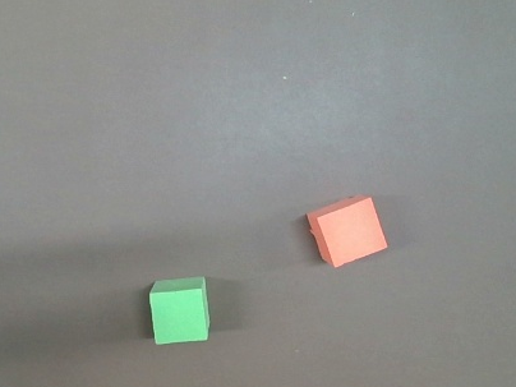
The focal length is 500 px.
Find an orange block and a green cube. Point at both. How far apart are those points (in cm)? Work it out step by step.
Orange block: pixel (346, 229), depth ≈ 53.0 cm
Green cube: pixel (179, 305), depth ≈ 54.8 cm
Difference across the image ≈ 19.9 cm
Depth difference = 54.8 - 53.0 = 1.8 cm
Straight-line distance = √(difference across the image² + depth difference²) = √(19.9² + 1.8²) = 20.0 cm
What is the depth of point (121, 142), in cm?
58.0
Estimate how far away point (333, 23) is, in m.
0.555
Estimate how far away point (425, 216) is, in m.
0.585
